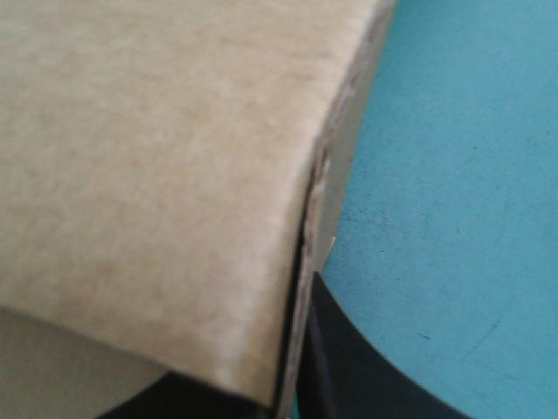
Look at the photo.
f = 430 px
Report the depth value at point x=362, y=282. Round it.
Answer:
approx. 10 inches
How much distance separates the camera from point x=445, y=72? Round it.
Answer:
approx. 12 inches
please estimate depth for point x=427, y=174
Round it.
Answer:
approx. 11 inches
I'd like the distance from the camera to point x=406, y=63. Round it.
Answer:
approx. 12 inches
Point x=492, y=364 vs point x=404, y=150: is the first one farther from the camera?
Answer:
no
How far away does point x=440, y=281 sit from the point where this was shot? Round it.
Answer:
approx. 10 inches
I need the actual distance from point x=404, y=150 to point x=440, y=281, not the on-screen one. Round it.
Answer:
approx. 3 inches
